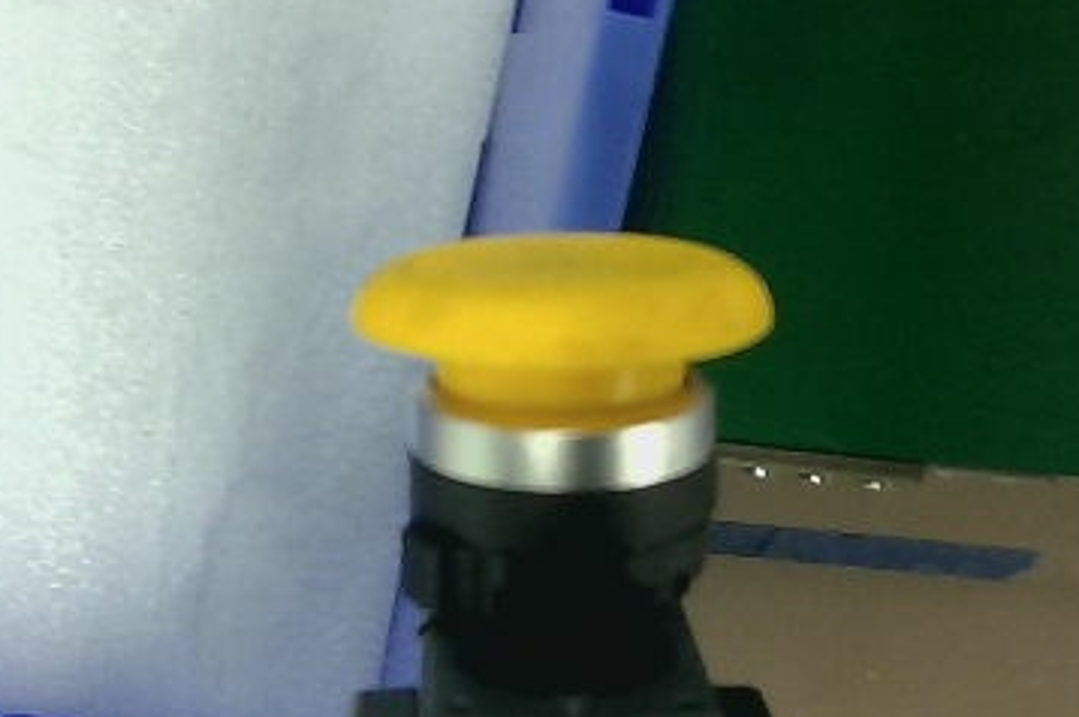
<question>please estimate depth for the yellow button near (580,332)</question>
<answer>It's about 4.9 inches away.</answer>
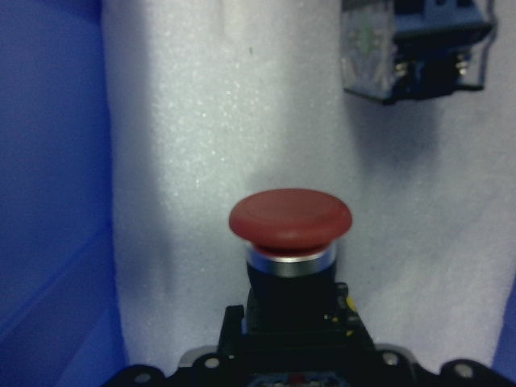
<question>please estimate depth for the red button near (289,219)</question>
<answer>It's about 4.7 inches away.</answer>
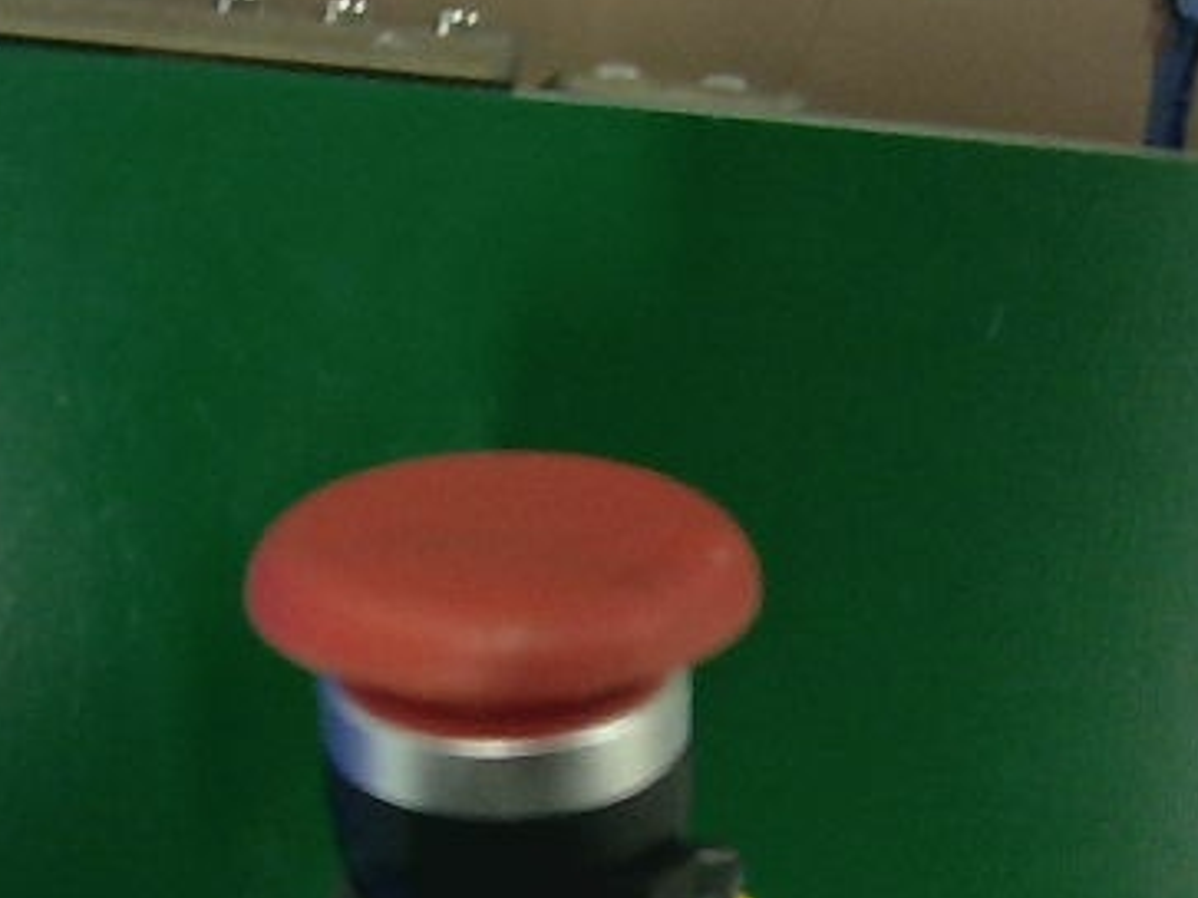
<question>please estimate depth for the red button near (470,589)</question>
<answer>It's about 5.2 inches away.</answer>
